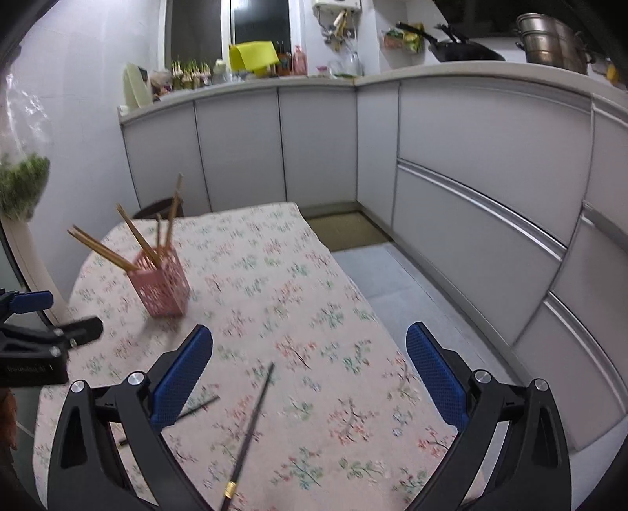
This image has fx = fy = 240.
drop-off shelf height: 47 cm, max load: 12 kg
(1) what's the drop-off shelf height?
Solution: the drop-off shelf height is 47 cm.
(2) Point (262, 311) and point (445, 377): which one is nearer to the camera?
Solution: Point (445, 377).
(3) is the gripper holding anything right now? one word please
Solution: nothing
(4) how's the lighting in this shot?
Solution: fairly even indoor light
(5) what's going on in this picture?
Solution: an open gripper is over a table with a floral cloth in a kitchen with pale grey cabinets, with a pink holder of wooden sticks and some dark sticks on the table.
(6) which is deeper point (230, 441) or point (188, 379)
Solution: Point (230, 441).
